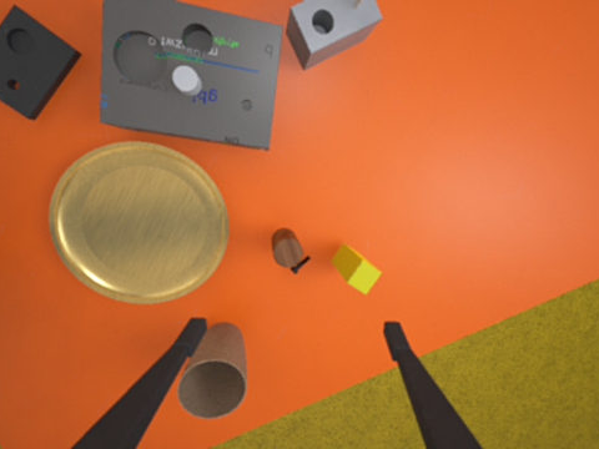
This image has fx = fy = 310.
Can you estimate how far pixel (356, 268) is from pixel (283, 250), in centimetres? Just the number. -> 6.4
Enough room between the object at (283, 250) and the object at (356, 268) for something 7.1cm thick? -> No.
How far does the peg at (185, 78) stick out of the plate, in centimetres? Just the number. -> 1.5
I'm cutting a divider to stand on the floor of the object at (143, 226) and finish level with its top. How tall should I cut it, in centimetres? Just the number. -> 0.8
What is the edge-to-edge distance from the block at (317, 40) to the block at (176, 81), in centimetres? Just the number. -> 1.0
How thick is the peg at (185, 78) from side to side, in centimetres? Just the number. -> 1.7
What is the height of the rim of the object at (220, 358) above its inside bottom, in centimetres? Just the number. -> 7.1
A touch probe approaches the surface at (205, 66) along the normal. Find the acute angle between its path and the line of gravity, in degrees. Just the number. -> 0
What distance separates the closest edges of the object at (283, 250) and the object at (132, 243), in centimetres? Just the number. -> 4.1
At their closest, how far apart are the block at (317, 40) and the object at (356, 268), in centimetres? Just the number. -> 17.0
